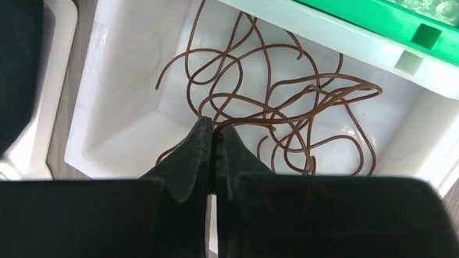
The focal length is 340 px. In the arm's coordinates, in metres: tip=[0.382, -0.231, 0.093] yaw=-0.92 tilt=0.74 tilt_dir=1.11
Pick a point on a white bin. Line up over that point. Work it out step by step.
White bin: at (440, 109)
Where the gripper would land: (254, 90)
Error right in the image: about 0.094 m
Error up in the image: about 0.005 m (measured in the arm's xy plane; from this camera angle, the point appears below the landing spot)
Image right, in the arm's axes = (cos(yaw), sin(yaw)) = (cos(-0.92), sin(-0.92)) = (0.606, -0.796)
Image up, in the arm's axes = (-sin(yaw), cos(yaw)) = (0.796, 0.606)
Move = error right * image right + error up * image up = 0.094 * (0.606, -0.796) + 0.005 * (0.796, 0.606) = (0.061, -0.072) m
Target = tip + move = (0.382, -0.231) + (0.061, -0.072) = (0.443, -0.303) m
Distance to move = sqrt(0.061^2 + (-0.072)^2) = 0.094 m
Lined up before the move (within 0.02 m)? 0.094 >= 0.02, so no
